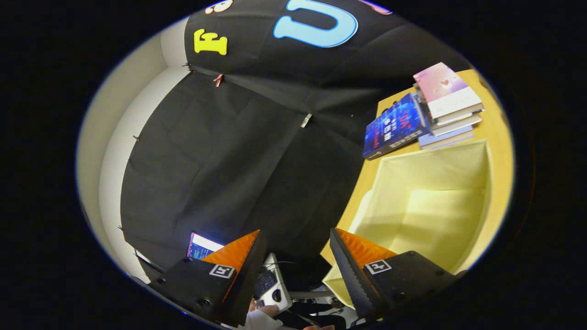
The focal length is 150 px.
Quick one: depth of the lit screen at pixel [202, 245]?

60.9 cm

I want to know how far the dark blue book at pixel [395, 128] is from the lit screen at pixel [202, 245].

105.6 cm

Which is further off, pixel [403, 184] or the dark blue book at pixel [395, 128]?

the dark blue book at pixel [395, 128]

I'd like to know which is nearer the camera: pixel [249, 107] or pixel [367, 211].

pixel [367, 211]

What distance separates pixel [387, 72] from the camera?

41.2 cm

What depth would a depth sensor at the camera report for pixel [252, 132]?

84.1 cm

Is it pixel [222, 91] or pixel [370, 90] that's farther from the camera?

pixel [222, 91]

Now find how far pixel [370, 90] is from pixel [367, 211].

69.7 cm

